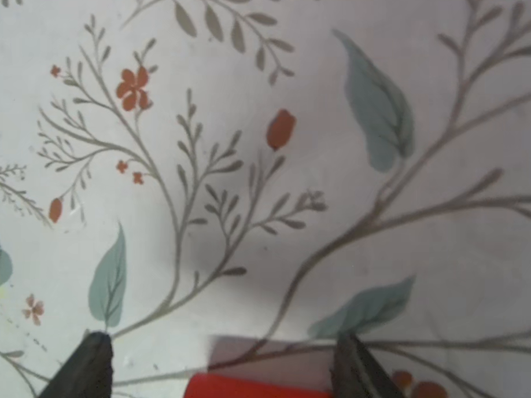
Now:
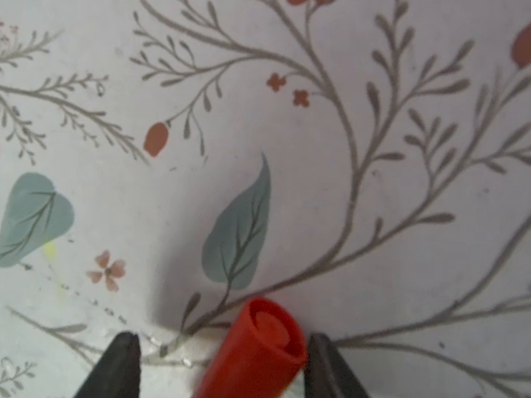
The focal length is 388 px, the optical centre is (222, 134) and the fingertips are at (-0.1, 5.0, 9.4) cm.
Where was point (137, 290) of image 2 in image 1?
[51, 325]
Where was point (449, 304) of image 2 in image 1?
[252, 345]
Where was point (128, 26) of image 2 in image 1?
[35, 130]
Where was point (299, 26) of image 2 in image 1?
[132, 125]
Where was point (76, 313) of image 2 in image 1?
[17, 341]
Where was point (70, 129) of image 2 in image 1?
[7, 204]
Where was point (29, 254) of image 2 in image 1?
out of view
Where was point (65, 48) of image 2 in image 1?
[2, 147]
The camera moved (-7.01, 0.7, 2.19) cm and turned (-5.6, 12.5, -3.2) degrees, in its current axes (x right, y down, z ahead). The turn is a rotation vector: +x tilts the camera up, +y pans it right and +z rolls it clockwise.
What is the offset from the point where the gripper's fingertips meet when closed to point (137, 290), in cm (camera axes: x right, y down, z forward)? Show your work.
In image 1: (51, 325)
Lens distortion: small
With the camera's turn undone = (51, 325) rotated by (5.6, -12.5, 3.2) degrees = (-63, 289)
Shift in x = -63 - 137 = -200 px
Pixels from centre = -63 - 222 = -285 px
Depth = (focal length × move right - pixels from centre × move ahead) / shift = (388 × (-7.01) - (-285) × 2.19) / (-200) = (-2719.88 - (-624.15)) / (-200) = -2095.73 / (-200) = 10.5 cm
Right of the camera ≈ -2.3 cm
Down from the camera ≈ 4.0 cm
From the fingertips = (right, down, depth) - fingertips = (-2.3, 4.0, 10.5) - (-0.1, 5.0, 9.4) = (-2.2, -1.0, 1.1) cm
If I closed now, would that point be between the fingertips? maybe
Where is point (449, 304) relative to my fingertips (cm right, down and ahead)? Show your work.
In image 1: (252, 345)
Lens distortion: small
With the camera's turn undone = (252, 345) rotated by (5.6, -12.5, 3.2) degrees = (157, 299)
Shift in x = 157 - 449 = -292 px
Pixels from centre = 157 - 222 = -65 px
Depth = (focal length × move right - pixels from centre × move ahead) / shift = (388 × (-7.01) - (-65) × 2.19) / (-292) = (-2719.88 - (-142.35)) / (-292) = -2577.53 / (-292) = 8.8 cm
Right of the camera ≈ 5.2 cm
Down from the camera ≈ 3.6 cm
From the fingertips = (right, down, depth) - fingertips = (5.2, 3.6, 8.8) - (-0.1, 5.0, 9.4) = (5.3, -1.4, -0.6) cm
If I closed now, would that point be between the fingertips? no
